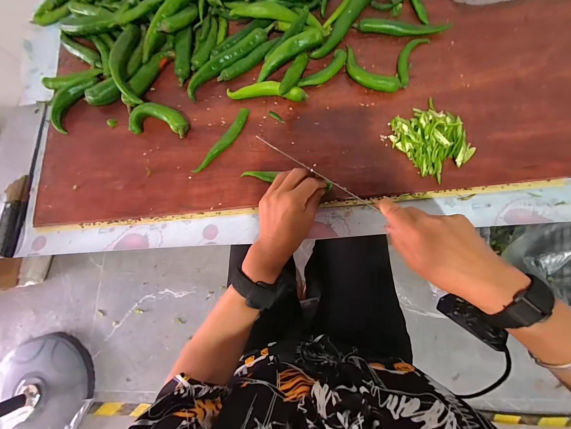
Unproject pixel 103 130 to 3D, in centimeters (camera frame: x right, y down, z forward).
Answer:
(-32.1, -14.8, 43.7)

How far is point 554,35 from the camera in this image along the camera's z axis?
0.385m

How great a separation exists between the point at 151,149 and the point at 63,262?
1.147 meters

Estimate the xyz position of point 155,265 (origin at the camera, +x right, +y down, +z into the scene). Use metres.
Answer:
(-0.574, 0.224, 1.091)

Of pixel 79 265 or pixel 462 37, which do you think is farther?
pixel 79 265

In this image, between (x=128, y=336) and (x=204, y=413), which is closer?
(x=204, y=413)

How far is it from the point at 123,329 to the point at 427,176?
1219 millimetres

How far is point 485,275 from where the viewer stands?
0.241m

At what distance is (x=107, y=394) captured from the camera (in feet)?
3.274

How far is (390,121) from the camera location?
39.2 centimetres

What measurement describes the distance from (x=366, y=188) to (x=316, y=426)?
0.291m

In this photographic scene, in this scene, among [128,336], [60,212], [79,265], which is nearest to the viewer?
[60,212]

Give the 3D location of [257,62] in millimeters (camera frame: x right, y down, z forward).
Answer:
(-48, -262, 427)

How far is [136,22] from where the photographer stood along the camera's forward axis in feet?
1.459

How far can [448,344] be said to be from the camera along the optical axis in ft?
2.927

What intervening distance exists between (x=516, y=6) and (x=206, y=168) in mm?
570

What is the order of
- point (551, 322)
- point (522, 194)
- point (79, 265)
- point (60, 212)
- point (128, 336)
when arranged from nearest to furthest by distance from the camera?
point (551, 322) → point (522, 194) → point (60, 212) → point (128, 336) → point (79, 265)

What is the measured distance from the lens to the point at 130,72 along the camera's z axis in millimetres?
422

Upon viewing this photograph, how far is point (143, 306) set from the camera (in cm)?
105.0

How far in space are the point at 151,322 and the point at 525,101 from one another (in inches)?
51.29

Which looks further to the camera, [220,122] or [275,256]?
[220,122]

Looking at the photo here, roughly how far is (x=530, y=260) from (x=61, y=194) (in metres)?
1.178

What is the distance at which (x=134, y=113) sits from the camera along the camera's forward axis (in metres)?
0.404
